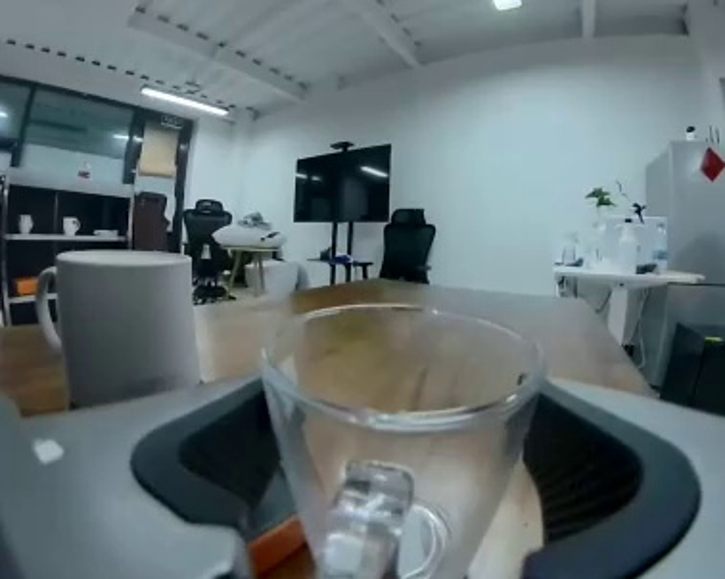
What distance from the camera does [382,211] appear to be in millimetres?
2653

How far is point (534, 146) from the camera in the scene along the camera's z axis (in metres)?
2.035

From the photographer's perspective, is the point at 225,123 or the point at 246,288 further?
the point at 225,123

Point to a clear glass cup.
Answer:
(399, 428)

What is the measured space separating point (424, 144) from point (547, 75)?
1382 millimetres

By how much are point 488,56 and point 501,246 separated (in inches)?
77.08

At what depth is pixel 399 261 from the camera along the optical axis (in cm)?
272.1

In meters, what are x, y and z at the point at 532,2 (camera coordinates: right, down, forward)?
(1.399, -2.417, 1.463)

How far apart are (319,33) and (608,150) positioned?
121.50 inches

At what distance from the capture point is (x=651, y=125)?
1376mm

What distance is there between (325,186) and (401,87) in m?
1.445

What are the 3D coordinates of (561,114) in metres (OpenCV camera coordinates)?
(1.693, -1.472, 1.836)

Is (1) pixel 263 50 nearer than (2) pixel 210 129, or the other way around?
(1) pixel 263 50

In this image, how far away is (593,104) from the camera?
64.63 inches

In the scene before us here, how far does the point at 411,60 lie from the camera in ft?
8.048

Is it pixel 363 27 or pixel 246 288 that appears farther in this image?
pixel 246 288

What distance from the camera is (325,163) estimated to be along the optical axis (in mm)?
3007

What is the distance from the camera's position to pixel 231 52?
272.5cm
